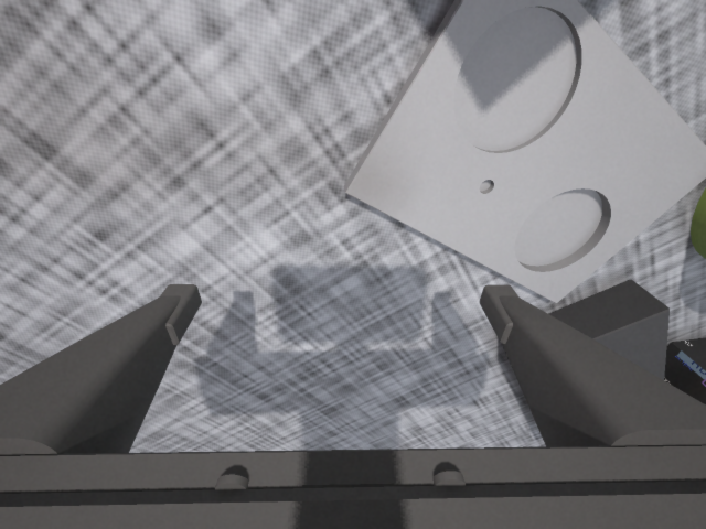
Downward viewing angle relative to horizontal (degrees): 54
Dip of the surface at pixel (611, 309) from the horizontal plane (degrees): 90
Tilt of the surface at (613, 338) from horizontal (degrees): 1
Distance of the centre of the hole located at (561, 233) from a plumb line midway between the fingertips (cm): 11.5
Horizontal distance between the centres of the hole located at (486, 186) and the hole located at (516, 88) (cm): 3.9
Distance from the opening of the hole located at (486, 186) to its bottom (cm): 0.3
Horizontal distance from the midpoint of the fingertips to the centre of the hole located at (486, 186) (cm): 7.0
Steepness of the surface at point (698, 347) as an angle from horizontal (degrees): 90
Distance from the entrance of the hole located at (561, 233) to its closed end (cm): 0.6
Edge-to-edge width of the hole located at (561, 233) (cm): 4.8
